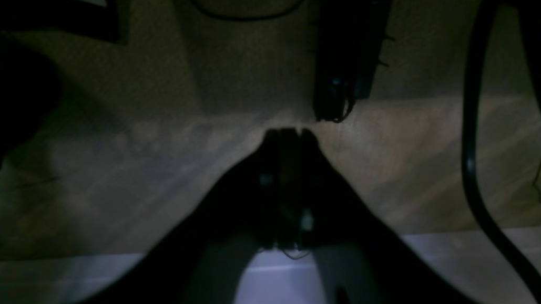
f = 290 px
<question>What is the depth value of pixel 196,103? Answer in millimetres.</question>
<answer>564 mm</answer>
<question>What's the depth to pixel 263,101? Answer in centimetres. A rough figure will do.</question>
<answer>55 cm</answer>
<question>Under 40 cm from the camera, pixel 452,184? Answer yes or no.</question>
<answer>No</answer>
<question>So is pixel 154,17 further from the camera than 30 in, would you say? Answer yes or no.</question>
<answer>No</answer>
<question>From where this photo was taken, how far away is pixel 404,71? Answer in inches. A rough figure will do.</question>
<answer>21 in</answer>
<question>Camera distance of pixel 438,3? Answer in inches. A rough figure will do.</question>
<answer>18 in</answer>
